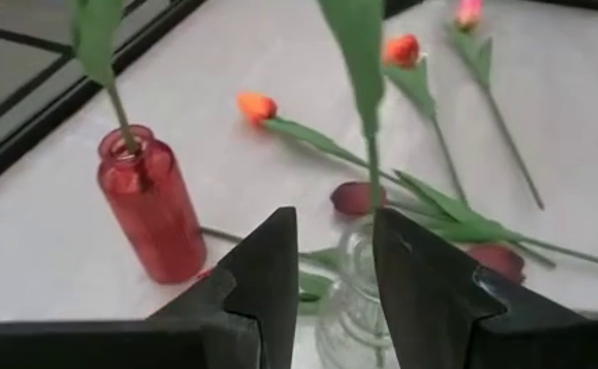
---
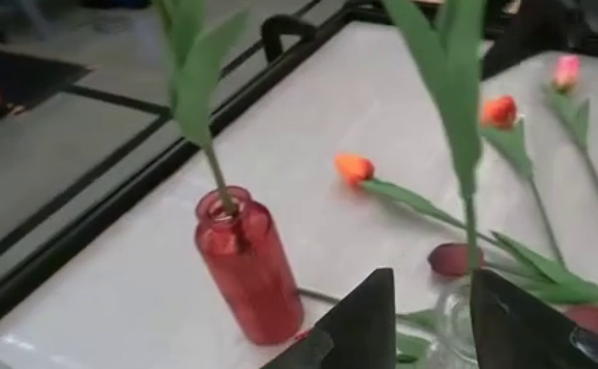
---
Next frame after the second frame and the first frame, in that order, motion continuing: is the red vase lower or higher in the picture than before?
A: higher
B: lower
A
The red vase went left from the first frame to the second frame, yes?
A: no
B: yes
A
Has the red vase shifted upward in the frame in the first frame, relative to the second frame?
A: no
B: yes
B
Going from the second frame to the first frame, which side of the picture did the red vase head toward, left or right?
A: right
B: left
B
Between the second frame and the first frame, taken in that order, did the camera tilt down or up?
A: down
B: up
A
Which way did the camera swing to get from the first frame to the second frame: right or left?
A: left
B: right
A
